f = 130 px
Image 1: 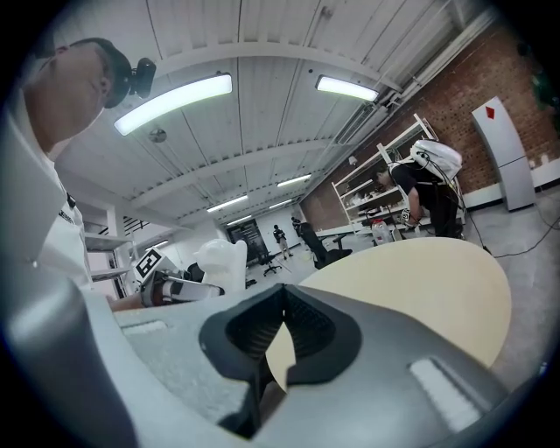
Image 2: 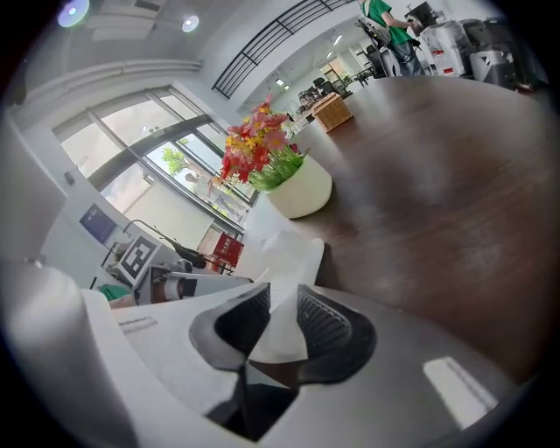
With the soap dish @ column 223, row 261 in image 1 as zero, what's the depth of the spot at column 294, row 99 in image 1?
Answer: 1.3 metres more distance.
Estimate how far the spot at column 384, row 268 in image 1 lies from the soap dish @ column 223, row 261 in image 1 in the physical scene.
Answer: I get 0.7 metres.
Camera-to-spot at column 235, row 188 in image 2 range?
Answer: Looks like 2.8 metres.
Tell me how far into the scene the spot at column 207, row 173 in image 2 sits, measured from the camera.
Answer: About 2.4 metres.
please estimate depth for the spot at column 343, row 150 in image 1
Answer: It's 3.5 metres away.
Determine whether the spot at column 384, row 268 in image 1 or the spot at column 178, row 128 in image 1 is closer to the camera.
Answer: The spot at column 384, row 268 in image 1 is in front.
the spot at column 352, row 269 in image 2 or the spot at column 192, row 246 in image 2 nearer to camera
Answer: Closer: the spot at column 352, row 269 in image 2
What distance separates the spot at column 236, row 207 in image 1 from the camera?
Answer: 4.8 metres from the camera.
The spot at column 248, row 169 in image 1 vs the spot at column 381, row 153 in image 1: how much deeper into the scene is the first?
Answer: Roughly 0.9 metres farther from the camera.
